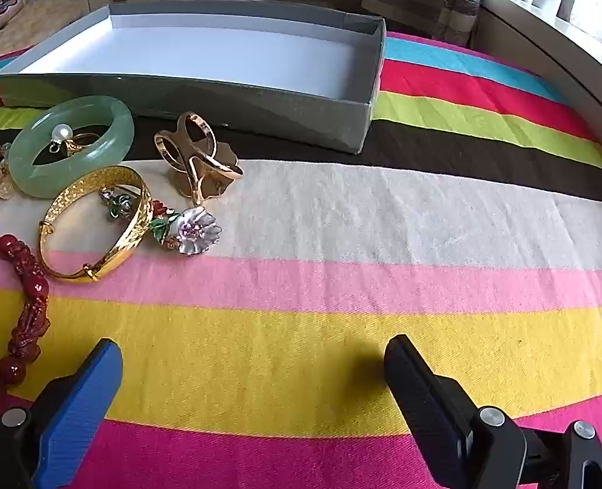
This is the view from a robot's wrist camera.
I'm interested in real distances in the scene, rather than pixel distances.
line length point <38, 365> to point <277, 197> - 126 millimetres.
point <38, 365> vs point <277, 197> nearer - Point <38, 365>.
point <417, 48>–point <415, 293> distance - 286 millimetres.
which farther point <35, 33> vs point <415, 293> - Point <35, 33>.
